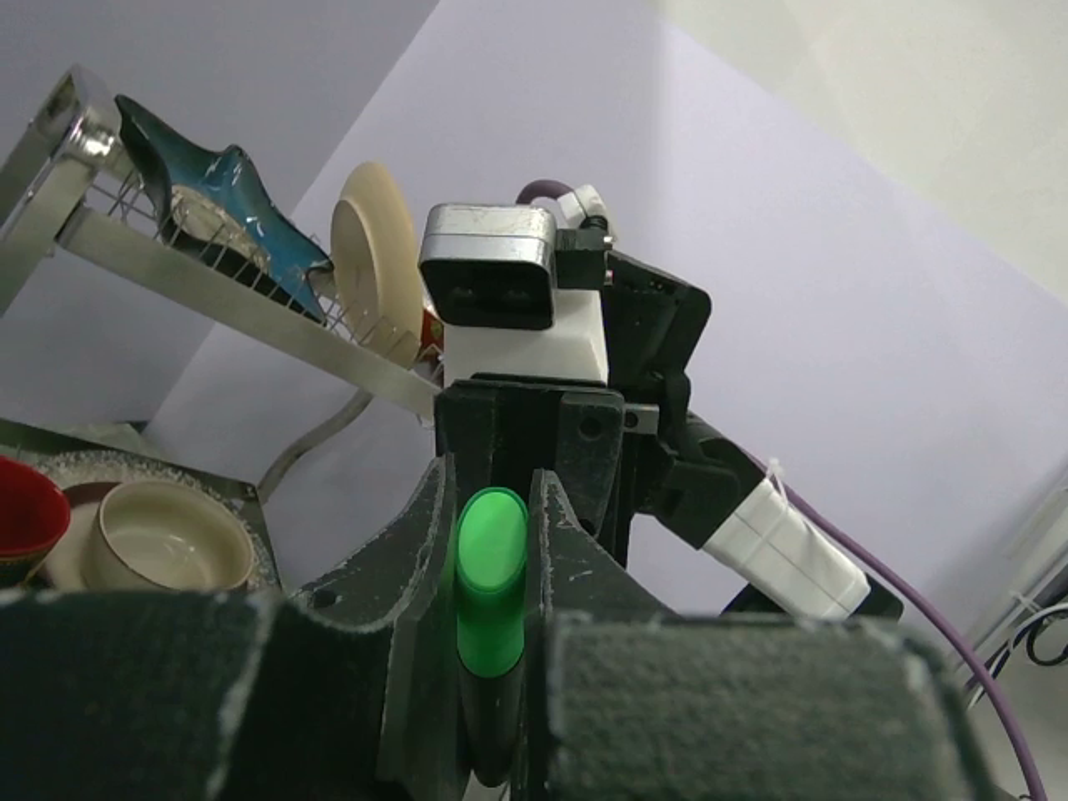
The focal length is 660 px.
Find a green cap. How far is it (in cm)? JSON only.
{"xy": [491, 549], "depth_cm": 10.6}
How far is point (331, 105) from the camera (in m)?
0.850
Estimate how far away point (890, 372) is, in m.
0.734
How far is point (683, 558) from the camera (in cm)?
77.6
